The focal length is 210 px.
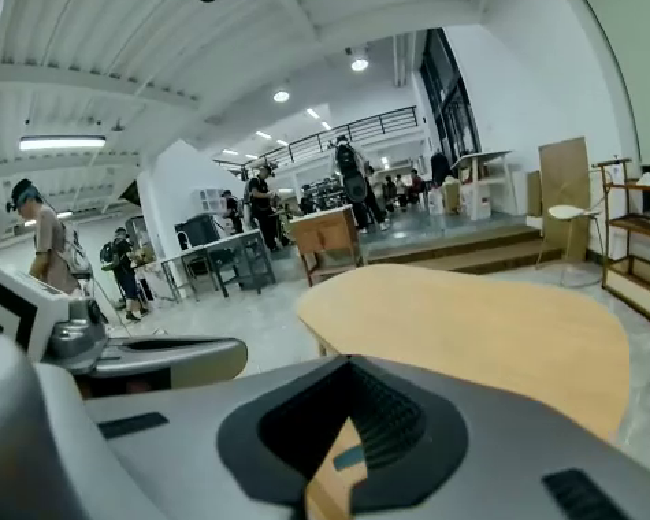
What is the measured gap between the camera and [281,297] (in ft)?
7.495

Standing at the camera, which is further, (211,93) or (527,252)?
(211,93)

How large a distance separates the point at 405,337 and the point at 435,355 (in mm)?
91

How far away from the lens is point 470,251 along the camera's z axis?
5.498ft

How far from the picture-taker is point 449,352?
1.163 ft

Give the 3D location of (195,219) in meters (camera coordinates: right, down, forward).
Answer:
(-2.333, -0.698, 3.402)

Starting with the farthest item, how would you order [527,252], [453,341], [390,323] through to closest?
[527,252] → [390,323] → [453,341]

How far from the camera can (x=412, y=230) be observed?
240.1 cm

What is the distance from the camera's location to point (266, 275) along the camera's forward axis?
2.856 m

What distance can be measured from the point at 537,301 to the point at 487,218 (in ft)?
7.311

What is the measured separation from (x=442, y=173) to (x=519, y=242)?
4144 mm

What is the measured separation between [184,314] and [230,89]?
3067 mm

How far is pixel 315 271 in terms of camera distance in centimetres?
239.0

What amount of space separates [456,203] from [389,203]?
2509mm

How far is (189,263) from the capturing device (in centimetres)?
318.9

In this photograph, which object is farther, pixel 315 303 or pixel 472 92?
pixel 472 92

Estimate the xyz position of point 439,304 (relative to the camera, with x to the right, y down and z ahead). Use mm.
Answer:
(321, 129, 525)

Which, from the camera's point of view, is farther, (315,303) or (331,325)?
(315,303)

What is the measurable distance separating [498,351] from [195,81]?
359.7 cm

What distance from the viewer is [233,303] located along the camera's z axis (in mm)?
2537

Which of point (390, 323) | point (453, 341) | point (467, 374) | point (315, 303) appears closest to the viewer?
point (467, 374)

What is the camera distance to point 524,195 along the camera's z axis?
5.310 ft

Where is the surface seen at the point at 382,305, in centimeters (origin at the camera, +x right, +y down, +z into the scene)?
(17.7, 14.4, 62.0)
